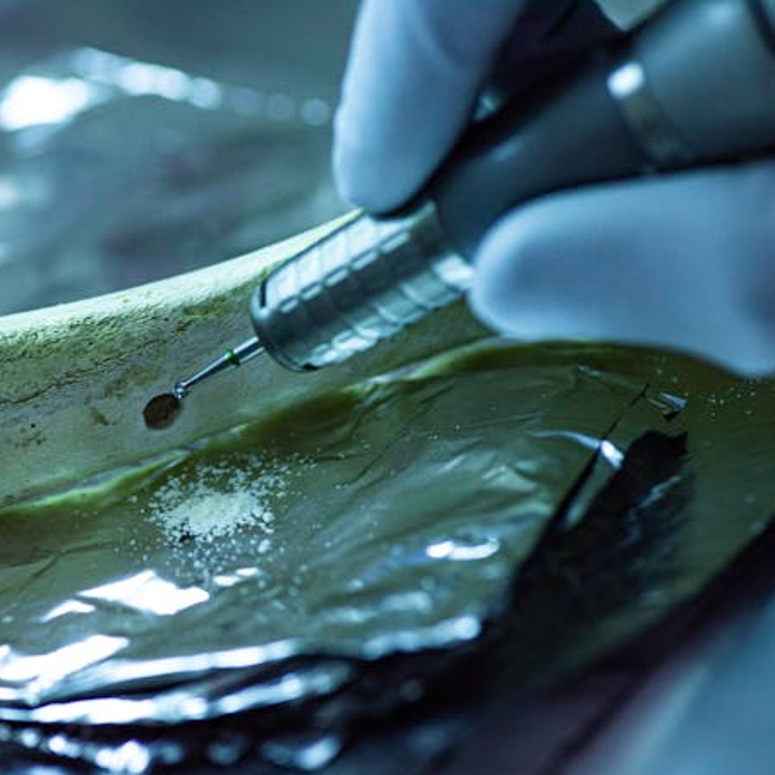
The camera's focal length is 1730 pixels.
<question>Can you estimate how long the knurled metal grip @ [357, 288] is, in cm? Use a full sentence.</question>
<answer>The real-world length of the knurled metal grip @ [357, 288] comes to approximately 2.8 cm.</answer>
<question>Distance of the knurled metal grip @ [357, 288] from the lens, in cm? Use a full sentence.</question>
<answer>The range from the camera to the knurled metal grip @ [357, 288] is 22.5 cm.</answer>
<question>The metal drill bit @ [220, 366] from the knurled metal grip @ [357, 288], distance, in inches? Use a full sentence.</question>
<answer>The metal drill bit @ [220, 366] and the knurled metal grip @ [357, 288] sit about 1.4 in from each other.</answer>
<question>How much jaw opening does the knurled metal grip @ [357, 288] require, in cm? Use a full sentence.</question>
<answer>The width across the knurled metal grip @ [357, 288] works out to 1.5 cm.</answer>
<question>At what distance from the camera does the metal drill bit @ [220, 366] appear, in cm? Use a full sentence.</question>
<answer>The range from the camera to the metal drill bit @ [220, 366] is 25.2 cm.</answer>
